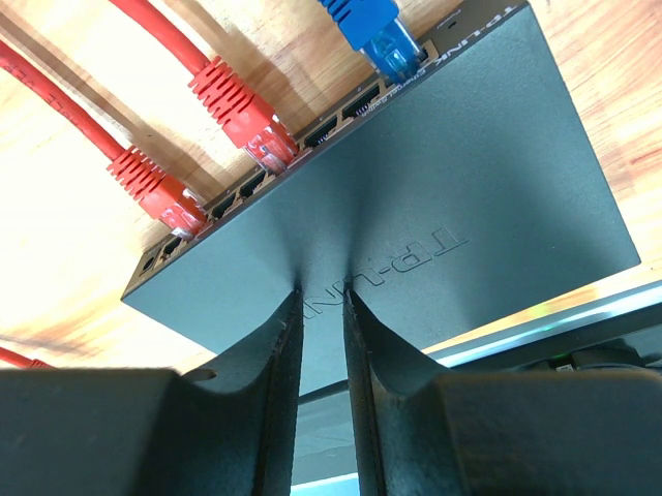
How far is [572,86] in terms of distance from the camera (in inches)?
4.59

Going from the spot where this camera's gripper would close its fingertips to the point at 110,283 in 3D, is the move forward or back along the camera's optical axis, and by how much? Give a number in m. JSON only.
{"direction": "forward", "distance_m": 0.032}

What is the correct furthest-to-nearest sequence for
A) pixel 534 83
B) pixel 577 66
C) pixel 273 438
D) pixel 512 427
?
pixel 577 66
pixel 534 83
pixel 273 438
pixel 512 427

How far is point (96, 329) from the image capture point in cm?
20.7

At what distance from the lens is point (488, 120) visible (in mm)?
98

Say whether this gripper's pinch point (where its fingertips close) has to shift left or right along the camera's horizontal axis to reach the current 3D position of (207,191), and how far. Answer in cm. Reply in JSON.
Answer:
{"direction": "left", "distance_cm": 4.2}

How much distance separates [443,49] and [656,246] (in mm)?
133

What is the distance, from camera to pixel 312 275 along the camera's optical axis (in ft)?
0.45

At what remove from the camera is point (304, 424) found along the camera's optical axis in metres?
0.27

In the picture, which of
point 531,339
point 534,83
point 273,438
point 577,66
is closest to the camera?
point 273,438

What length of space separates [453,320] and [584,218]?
2.31 inches

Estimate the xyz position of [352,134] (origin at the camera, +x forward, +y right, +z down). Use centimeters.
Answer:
(10.2, 0.7, -2.8)

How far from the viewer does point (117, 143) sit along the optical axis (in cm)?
12.5

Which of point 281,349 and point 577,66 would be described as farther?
point 577,66

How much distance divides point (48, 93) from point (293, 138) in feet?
0.23

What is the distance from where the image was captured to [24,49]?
0.368 feet

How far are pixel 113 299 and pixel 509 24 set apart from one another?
190mm

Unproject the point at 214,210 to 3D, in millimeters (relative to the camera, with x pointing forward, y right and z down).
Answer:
(138, -38, -12)

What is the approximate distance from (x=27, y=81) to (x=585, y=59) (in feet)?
0.51

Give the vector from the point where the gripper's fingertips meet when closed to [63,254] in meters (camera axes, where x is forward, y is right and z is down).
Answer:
(0.020, -0.111, -0.017)

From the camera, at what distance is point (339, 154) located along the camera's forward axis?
4.19 inches

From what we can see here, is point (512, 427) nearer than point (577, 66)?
Yes

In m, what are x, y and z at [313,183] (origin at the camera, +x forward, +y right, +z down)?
(0.113, -0.003, -0.018)

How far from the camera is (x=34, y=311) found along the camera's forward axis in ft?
0.65

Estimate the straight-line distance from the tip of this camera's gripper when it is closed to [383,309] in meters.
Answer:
0.02

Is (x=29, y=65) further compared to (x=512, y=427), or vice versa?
(x=29, y=65)

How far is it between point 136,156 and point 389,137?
0.08 m
